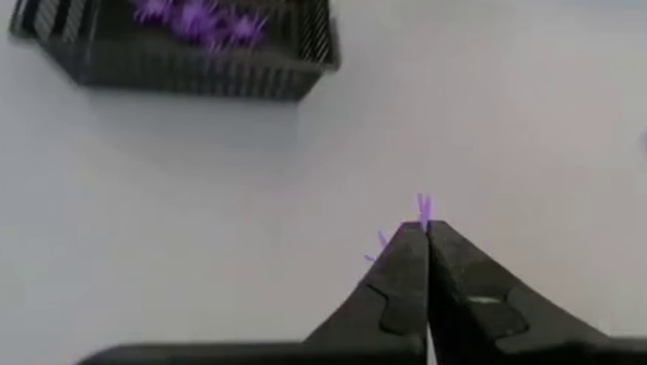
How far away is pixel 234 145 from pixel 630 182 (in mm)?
272

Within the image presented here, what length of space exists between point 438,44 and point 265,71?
0.490 feet

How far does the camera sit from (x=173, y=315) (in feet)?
0.79

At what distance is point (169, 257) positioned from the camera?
0.25 m

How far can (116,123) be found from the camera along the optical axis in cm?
27.7

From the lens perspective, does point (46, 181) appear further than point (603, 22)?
No

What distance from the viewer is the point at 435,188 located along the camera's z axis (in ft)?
0.96

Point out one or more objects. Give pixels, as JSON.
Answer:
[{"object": "spiky purple spider", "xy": [426, 211]}]

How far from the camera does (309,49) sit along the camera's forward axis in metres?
0.30

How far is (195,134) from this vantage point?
28.3cm

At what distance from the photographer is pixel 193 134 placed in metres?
0.28

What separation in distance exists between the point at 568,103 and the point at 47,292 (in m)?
0.35

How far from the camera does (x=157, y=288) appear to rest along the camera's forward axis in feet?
0.80

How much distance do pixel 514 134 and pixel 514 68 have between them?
0.06m

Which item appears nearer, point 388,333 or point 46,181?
point 388,333

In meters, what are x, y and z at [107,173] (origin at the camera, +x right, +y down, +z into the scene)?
(-0.112, -0.005, 0.265)

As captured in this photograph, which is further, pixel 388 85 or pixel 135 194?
pixel 388 85

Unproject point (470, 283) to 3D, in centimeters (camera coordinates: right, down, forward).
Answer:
(2.3, 1.6, 7.3)
